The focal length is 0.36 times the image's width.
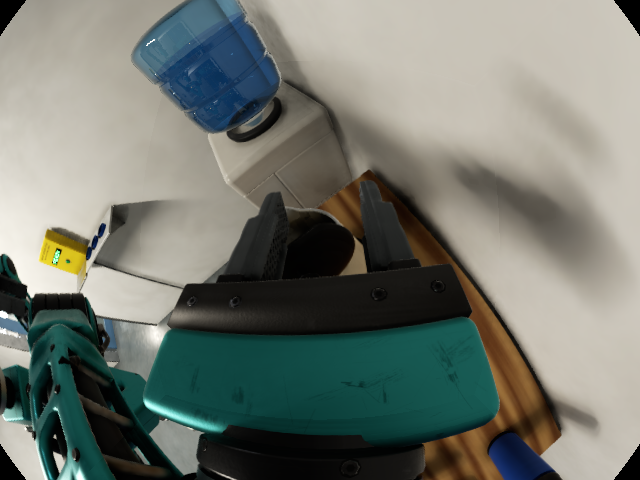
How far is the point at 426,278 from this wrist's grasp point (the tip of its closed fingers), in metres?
0.101

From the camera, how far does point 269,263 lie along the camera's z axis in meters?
0.111

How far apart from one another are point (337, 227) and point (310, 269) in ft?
0.159

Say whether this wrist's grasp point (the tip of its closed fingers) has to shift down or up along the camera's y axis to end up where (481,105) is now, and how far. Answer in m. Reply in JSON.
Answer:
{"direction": "up", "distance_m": 0.102}

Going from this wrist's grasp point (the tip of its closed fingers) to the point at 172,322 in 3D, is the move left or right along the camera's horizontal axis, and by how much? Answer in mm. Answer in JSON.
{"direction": "left", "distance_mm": 51}

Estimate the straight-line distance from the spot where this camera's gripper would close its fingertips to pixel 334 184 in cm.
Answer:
65.7

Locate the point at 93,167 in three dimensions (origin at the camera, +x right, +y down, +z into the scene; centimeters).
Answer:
(-98.0, -31.4, 60.4)

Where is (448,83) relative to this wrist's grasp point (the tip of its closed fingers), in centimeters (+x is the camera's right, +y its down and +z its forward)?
(12.7, -13.3, 1.4)

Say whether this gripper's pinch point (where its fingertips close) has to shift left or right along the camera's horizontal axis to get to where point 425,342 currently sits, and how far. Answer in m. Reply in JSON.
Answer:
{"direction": "right", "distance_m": 0.023}

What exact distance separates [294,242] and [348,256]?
0.072 meters

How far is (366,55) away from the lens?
0.775 feet

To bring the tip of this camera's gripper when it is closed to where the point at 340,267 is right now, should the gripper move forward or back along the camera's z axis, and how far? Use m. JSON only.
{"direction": "forward", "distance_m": 0.095}

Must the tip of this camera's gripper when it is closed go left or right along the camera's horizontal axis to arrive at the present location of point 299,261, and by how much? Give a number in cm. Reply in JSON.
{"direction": "left", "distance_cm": 2.0}

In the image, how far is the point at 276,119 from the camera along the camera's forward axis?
1.802 feet

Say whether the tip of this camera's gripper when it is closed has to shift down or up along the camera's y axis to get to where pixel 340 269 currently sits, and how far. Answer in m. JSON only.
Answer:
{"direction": "down", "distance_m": 0.057}

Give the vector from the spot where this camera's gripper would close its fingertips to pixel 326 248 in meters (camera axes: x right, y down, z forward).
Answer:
(0.004, 0.032, 0.054)

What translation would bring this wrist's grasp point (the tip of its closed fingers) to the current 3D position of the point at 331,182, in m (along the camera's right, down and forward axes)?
(0.038, -0.173, 0.615)

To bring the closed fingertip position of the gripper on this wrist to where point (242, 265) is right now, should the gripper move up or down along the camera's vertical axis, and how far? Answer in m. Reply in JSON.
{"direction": "down", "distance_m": 0.035}

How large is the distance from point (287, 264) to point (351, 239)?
0.223 feet

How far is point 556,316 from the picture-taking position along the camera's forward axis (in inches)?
7.09
